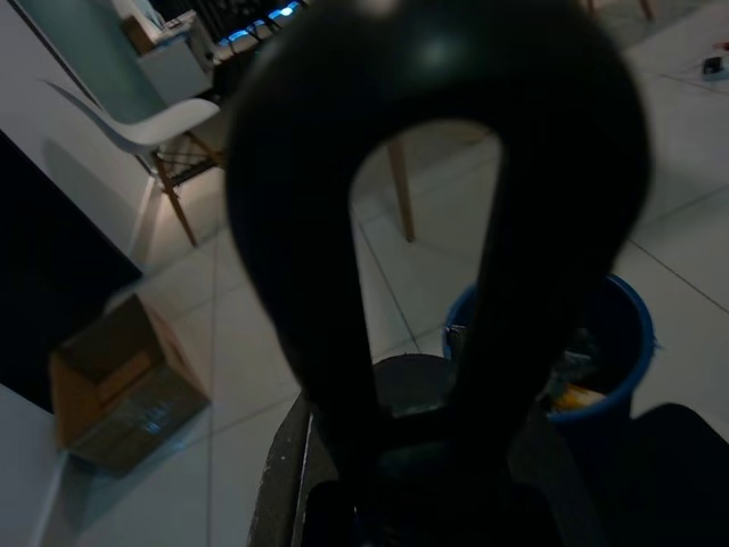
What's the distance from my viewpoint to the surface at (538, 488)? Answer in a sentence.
It's about 68 mm away.
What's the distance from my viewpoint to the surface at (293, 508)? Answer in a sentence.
It's about 63 mm away.
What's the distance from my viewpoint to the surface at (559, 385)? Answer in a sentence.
It's about 725 mm away.
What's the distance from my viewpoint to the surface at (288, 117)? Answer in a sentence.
It's about 48 mm away.
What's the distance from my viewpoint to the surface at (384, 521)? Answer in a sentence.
It's about 67 mm away.
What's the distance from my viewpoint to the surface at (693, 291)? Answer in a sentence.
It's about 924 mm away.
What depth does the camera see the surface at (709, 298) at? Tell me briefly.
Approximately 902 mm.
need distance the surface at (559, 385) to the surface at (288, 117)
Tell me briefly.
775 mm or so.
